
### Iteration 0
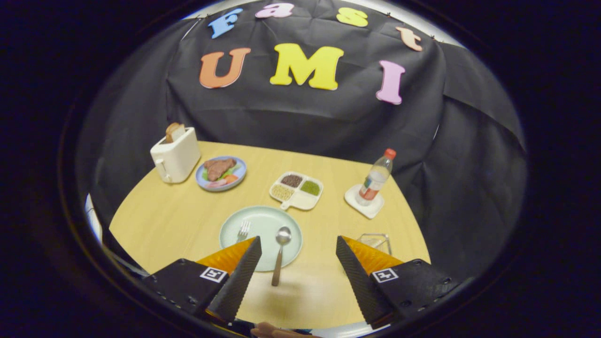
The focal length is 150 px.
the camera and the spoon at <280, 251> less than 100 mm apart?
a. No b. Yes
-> a

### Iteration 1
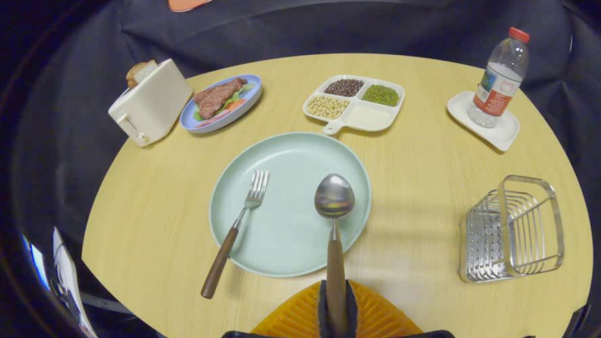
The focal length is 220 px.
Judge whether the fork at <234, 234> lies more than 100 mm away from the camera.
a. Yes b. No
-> a

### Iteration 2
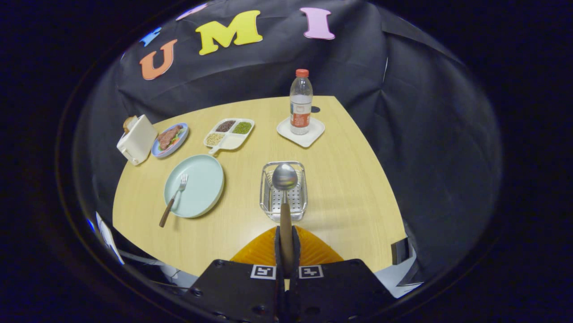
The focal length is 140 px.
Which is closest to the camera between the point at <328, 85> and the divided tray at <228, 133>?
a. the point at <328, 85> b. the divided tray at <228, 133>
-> b
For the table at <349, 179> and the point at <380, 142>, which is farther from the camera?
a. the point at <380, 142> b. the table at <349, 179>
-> a
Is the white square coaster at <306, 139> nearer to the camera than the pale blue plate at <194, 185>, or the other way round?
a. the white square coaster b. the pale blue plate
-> b

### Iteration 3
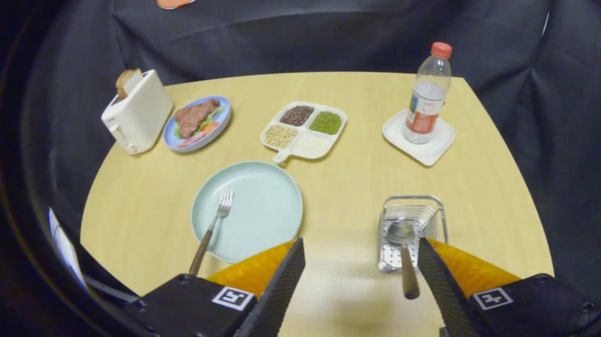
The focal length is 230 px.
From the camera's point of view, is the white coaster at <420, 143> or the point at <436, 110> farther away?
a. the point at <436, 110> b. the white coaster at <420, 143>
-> b

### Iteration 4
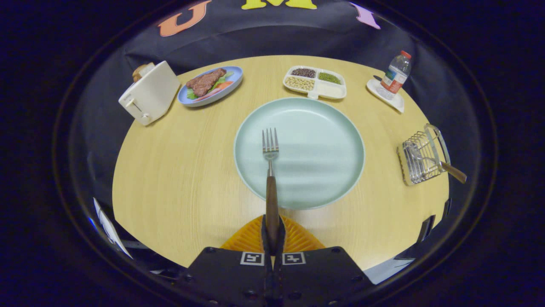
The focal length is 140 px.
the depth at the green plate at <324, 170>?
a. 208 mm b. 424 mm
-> a

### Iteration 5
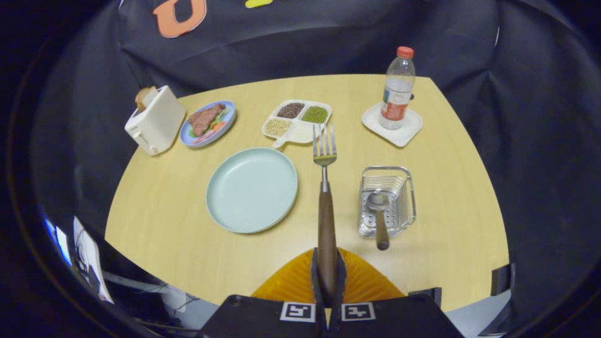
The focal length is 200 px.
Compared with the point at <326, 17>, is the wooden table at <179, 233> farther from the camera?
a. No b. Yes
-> a
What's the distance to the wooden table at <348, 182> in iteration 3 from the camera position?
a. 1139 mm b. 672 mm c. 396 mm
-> c
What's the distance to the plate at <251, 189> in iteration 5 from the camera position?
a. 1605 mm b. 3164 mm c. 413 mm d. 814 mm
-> c
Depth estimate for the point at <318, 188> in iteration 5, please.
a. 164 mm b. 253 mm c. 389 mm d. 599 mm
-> c
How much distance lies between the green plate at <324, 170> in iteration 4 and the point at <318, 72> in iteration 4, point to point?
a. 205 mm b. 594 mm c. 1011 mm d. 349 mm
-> d
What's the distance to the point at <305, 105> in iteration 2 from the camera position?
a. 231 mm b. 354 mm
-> b
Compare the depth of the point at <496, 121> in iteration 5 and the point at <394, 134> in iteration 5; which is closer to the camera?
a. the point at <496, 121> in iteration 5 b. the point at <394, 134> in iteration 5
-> b
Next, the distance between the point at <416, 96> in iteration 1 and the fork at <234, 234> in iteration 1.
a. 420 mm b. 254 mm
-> a
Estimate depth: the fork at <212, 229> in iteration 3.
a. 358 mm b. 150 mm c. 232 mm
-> a
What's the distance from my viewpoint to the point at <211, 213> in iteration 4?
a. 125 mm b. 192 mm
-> b
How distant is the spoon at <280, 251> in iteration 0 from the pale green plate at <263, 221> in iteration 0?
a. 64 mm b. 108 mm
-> b
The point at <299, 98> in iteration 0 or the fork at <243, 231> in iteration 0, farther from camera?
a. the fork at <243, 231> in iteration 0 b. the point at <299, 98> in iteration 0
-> b
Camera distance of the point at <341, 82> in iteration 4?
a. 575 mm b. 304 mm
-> b
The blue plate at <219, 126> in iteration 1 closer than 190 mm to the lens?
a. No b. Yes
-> a
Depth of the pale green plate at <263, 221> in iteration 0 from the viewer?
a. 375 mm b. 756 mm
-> a
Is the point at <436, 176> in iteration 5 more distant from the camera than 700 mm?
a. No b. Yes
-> a
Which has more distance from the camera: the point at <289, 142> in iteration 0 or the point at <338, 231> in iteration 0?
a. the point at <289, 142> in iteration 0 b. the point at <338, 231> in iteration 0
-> a
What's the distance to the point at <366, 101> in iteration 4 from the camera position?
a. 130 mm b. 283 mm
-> b
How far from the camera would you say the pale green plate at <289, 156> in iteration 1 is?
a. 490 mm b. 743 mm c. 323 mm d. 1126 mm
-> c
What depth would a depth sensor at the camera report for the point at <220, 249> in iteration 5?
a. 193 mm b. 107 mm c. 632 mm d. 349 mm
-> d
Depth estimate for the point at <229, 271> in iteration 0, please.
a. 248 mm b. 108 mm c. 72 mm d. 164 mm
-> c
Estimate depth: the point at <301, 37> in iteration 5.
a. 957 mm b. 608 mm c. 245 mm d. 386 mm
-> b
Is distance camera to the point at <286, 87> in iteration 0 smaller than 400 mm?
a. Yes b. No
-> b
